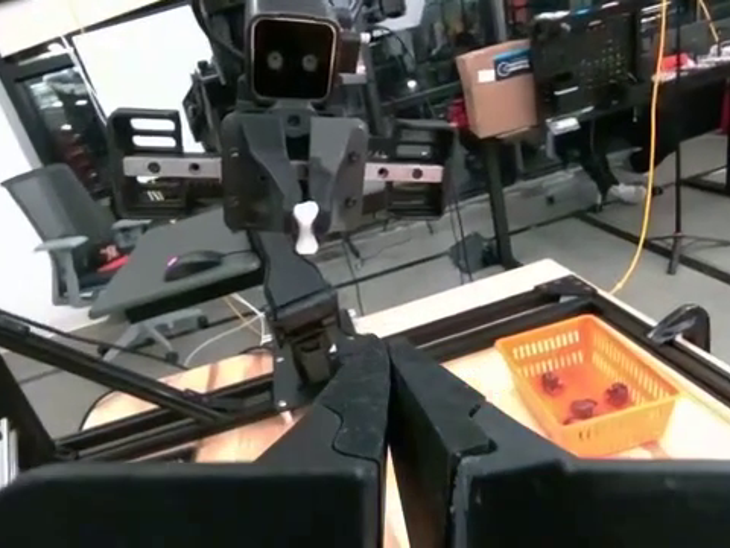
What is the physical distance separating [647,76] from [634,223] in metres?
0.946

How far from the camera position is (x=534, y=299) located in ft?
2.284

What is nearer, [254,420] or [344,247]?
[254,420]

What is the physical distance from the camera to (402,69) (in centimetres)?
347.0

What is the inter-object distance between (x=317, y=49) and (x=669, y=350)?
0.486 m

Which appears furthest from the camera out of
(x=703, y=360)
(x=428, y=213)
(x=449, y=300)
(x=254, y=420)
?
(x=449, y=300)

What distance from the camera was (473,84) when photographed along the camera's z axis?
2179 millimetres

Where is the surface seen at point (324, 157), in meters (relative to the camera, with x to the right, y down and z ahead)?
(-0.020, -0.057, 0.242)

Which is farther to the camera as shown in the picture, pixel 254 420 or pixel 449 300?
pixel 449 300

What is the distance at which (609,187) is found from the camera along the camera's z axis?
9.843 ft

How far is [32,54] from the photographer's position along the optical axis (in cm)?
299.4

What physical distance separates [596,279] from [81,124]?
10.610 ft

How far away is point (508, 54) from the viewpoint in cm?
210.7

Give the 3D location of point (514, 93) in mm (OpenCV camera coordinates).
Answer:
(653, -788, 2174)

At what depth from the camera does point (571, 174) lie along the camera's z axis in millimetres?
3717

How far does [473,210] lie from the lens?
3593 mm

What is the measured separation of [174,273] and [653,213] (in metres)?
2.744
